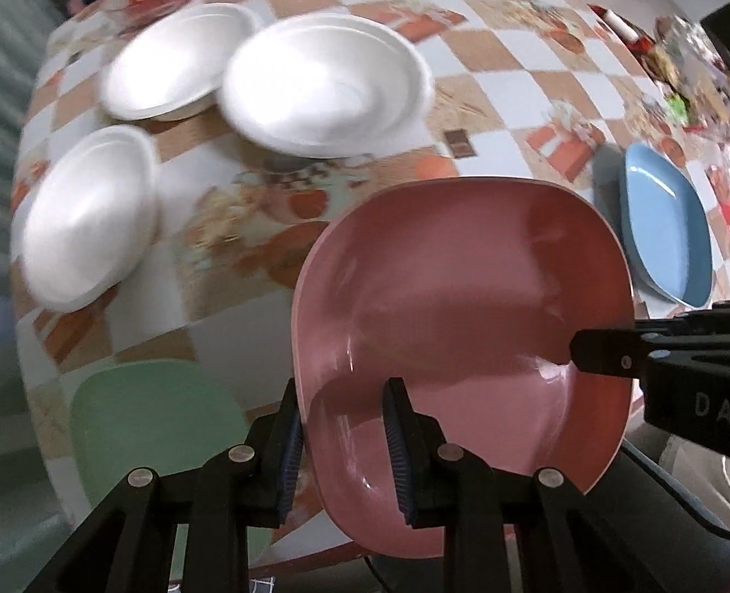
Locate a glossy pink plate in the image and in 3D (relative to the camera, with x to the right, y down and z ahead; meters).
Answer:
(463, 346), at (0.047, 0.023, 0.155)

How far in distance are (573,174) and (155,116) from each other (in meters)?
0.379

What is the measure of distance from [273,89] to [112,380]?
284mm

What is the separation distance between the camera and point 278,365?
0.747 ft

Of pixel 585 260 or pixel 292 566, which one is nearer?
pixel 585 260

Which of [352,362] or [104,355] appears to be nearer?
[352,362]

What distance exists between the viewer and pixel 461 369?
0.510 feet

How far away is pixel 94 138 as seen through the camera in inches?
8.55

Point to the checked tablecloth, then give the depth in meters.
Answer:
(508, 58), 0.278 meters

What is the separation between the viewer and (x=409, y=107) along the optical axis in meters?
0.248

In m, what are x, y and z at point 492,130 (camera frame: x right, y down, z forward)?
(0.115, -0.146, 0.262)

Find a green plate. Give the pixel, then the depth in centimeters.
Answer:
(153, 424), 20.9 centimeters

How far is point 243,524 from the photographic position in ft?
0.198

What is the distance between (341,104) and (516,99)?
173 millimetres

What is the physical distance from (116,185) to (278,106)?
0.162 metres

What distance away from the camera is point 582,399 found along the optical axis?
154mm

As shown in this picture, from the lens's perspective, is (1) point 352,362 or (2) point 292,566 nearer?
(1) point 352,362

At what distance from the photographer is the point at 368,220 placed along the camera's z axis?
0.402 ft

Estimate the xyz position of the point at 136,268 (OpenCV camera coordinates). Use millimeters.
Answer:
(-183, -23, 228)

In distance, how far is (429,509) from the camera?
6.3 cm
